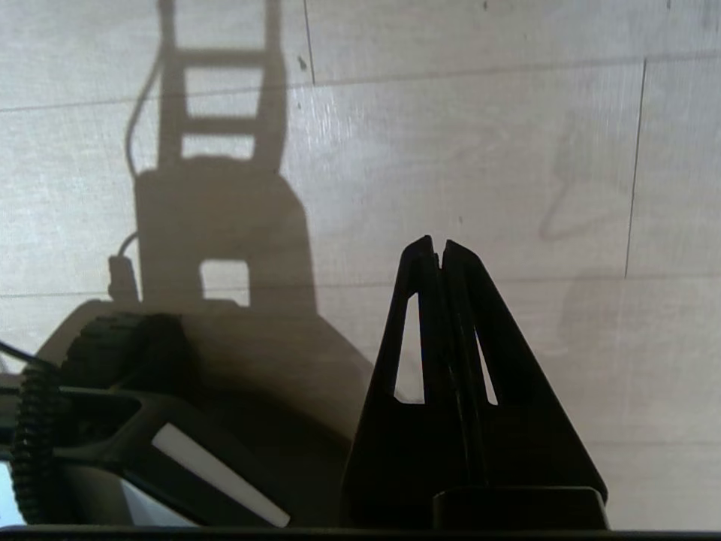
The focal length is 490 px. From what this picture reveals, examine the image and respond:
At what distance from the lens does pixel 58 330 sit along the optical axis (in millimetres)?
590

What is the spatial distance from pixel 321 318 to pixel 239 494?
207 mm

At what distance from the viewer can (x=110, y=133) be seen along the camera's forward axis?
494 mm

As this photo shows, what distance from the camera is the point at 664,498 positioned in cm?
51.4

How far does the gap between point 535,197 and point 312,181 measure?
211 millimetres

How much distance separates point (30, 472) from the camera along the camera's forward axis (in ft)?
1.03

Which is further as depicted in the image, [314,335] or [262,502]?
[314,335]

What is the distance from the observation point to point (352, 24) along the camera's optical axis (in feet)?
1.37

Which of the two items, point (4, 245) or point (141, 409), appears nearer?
point (141, 409)

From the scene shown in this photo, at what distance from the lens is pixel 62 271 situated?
0.56 m

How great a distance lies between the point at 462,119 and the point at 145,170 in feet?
1.03

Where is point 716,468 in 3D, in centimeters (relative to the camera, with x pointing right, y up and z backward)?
(38.6, -21.5, -49.0)

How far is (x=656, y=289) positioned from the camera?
0.44 metres

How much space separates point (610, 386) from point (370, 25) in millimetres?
421

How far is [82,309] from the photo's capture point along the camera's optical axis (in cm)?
57.4

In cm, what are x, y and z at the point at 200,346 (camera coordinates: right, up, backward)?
(-17.8, -8.5, -56.1)

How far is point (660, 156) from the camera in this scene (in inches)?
15.81

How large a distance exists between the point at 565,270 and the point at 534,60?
192 mm

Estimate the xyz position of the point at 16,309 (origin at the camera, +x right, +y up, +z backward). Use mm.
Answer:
(-395, -46, -591)

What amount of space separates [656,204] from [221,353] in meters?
0.47
